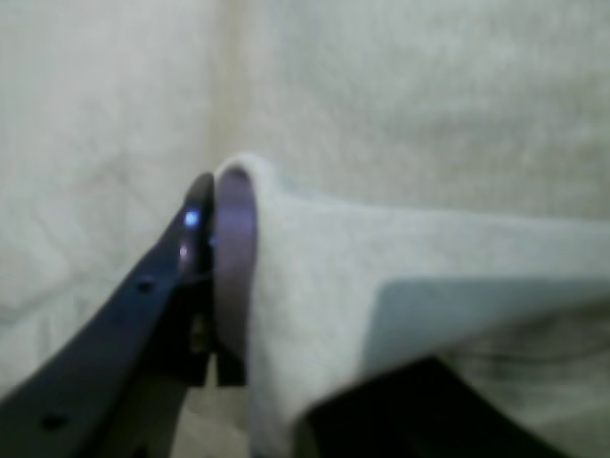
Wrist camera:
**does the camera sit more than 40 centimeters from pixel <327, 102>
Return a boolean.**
false

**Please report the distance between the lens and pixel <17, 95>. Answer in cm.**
24.7 centimeters

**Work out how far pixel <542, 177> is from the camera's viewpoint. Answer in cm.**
16.9 centimeters

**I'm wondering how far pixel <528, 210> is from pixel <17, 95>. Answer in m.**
0.247 meters

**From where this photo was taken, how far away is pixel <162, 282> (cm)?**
8.4 centimeters

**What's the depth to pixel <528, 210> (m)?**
0.170 meters

